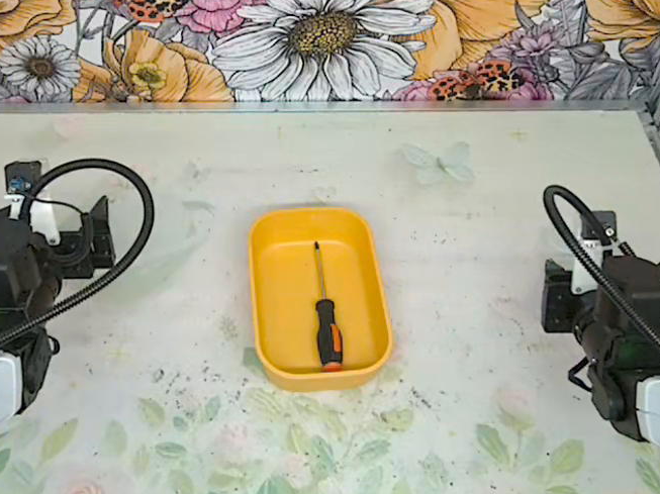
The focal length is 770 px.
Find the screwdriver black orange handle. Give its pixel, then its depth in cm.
(330, 350), 93.0 cm
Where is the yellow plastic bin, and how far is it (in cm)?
(288, 280), 104.4 cm
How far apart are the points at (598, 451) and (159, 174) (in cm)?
68.6
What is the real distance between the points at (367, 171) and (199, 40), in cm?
32.5
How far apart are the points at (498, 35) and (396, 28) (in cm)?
16.0
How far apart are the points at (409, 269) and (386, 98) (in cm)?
33.9
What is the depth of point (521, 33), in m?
1.179
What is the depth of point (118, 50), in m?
1.199
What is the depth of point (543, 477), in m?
0.866
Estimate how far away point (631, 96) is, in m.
1.279
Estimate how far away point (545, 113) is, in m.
1.262
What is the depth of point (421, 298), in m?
1.004
